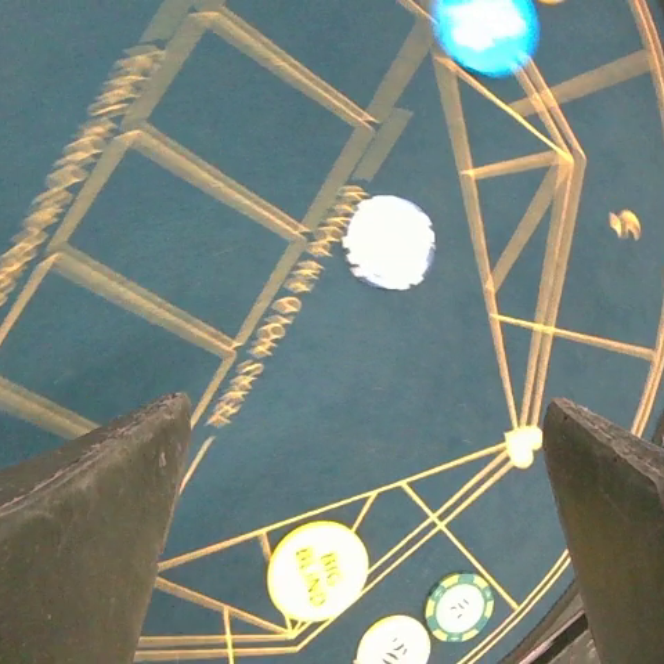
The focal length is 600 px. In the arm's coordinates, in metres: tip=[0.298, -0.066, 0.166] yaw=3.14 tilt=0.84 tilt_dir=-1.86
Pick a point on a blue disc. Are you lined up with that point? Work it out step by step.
Blue disc: pixel (484, 28)
Spot straight below the gripper: (278, 350)
Gap right in the picture: about 0.103 m
Gap up in the picture: about 0.158 m
Picture right, in the arm's axes = (cos(yaw), sin(yaw)) = (cos(3.14), sin(3.14)) = (-1.000, 0.002)
Picture up, in the arm's axes = (-sin(yaw), cos(yaw)) = (-0.002, -1.000)
Move = gap right * picture right + gap up * picture up = 0.103 * (-1.000, 0.002) + 0.158 * (-0.002, -1.000) = (-0.103, -0.158) m
Target = tip + move = (0.298, -0.066) + (-0.103, -0.158) = (0.195, -0.224) m
Distance to move = sqrt((-0.103)^2 + (-0.158)^2) = 0.189 m
Lined up (within 0.02 m)? 0.189 >= 0.02, so no
